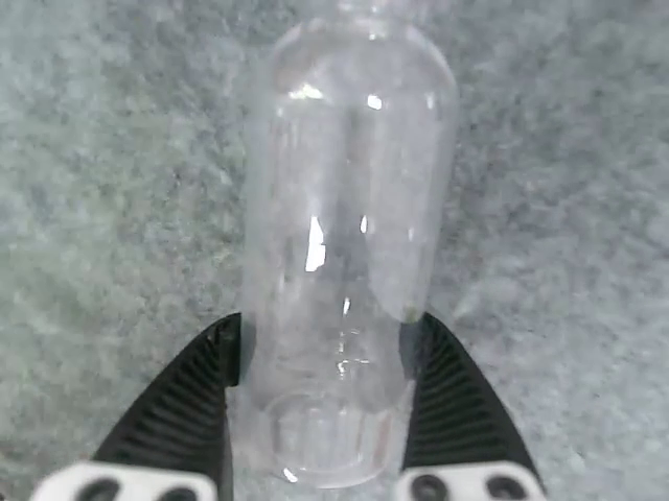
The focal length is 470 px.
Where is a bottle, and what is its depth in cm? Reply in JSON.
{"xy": [351, 129], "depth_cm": 11.1}
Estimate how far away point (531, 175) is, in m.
0.132
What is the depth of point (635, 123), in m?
0.127
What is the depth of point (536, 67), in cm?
12.1
